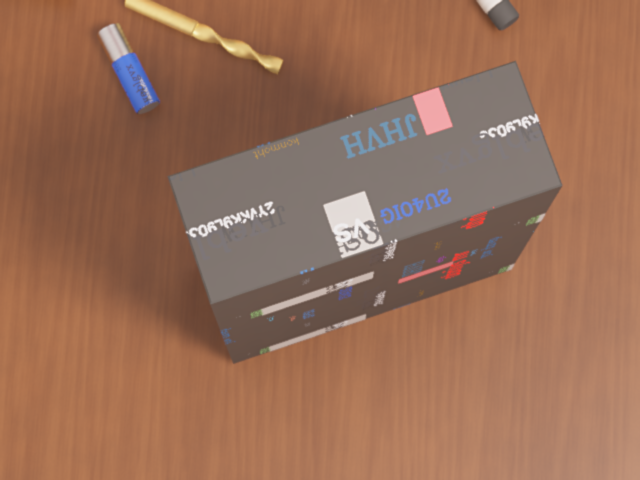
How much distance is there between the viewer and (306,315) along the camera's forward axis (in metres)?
0.90

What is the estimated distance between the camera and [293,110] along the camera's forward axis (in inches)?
39.92

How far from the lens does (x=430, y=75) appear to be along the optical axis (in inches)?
40.06

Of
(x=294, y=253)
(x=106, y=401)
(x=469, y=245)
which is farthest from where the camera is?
(x=106, y=401)

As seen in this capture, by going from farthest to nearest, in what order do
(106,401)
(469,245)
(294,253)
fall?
(106,401) → (469,245) → (294,253)

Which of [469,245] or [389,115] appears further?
[469,245]

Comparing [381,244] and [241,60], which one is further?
[241,60]

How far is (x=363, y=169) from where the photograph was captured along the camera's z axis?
30.98 inches

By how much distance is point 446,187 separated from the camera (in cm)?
78.5

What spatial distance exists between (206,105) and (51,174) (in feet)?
0.30

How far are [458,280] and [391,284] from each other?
78 mm

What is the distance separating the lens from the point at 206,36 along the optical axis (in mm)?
1016

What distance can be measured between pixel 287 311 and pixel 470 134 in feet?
0.45

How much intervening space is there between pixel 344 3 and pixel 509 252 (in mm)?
187

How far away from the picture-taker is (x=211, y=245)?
781 millimetres

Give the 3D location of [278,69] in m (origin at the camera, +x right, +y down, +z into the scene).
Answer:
(-0.023, -0.094, 1.012)

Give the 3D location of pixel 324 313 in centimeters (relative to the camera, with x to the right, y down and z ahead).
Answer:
(0.2, 3.7, 91.8)

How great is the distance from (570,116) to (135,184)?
24.2cm

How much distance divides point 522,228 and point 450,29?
19.4 cm

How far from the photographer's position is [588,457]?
0.98 m

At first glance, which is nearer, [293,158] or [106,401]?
[293,158]

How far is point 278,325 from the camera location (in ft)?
2.97

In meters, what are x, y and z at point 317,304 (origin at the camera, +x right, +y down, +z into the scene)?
(-0.001, 0.031, 0.880)
